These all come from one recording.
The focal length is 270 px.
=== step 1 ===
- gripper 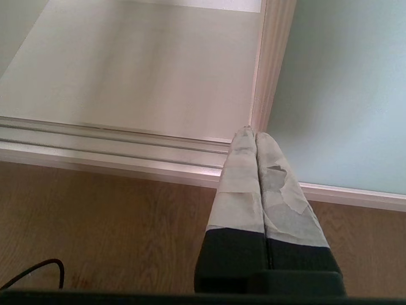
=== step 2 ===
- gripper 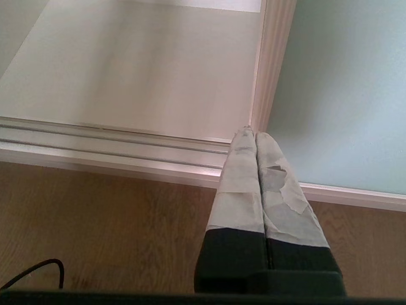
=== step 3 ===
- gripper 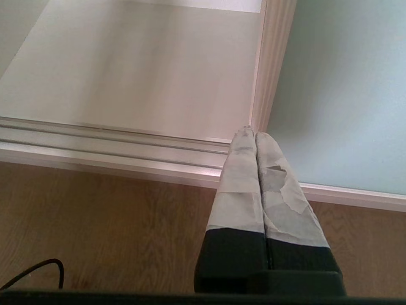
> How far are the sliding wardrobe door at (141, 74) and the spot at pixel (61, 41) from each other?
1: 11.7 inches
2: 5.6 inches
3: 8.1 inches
1
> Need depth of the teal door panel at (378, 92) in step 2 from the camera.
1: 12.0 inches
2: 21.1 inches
1
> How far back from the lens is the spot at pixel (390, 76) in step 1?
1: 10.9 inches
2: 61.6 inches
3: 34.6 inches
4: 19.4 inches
1
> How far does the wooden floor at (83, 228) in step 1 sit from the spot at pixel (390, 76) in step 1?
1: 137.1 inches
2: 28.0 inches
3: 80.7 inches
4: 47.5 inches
2
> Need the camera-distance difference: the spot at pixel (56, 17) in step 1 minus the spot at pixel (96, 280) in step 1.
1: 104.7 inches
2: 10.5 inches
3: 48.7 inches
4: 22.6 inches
2
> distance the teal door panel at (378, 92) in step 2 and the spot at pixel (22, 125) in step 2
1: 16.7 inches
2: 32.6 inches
2
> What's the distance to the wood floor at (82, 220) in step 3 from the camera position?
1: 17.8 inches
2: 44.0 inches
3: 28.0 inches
3
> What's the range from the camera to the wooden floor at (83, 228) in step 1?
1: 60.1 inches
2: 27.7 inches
2
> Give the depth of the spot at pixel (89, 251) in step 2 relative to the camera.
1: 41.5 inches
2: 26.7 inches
2
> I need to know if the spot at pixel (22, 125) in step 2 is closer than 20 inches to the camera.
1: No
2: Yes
1
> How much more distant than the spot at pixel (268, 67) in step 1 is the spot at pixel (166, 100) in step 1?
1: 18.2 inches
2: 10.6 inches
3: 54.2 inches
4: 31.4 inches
1
